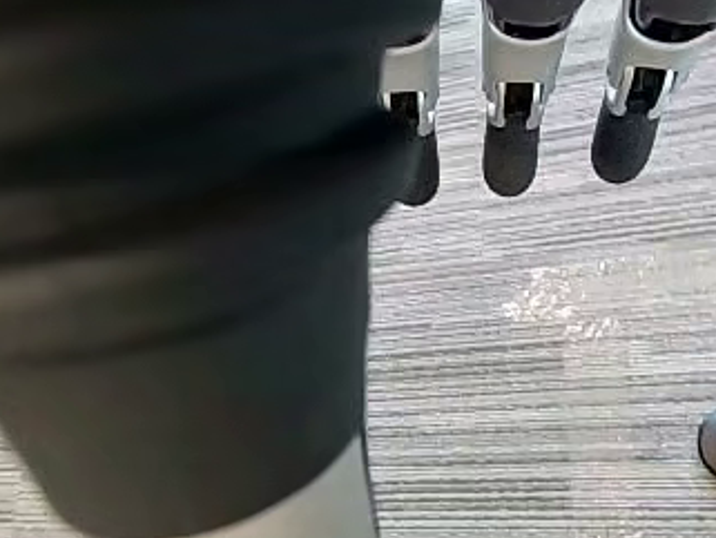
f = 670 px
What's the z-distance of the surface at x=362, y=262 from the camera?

6.6 cm

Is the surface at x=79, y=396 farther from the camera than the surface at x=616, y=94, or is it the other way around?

The surface at x=616, y=94

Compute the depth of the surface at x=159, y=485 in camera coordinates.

5.9 cm

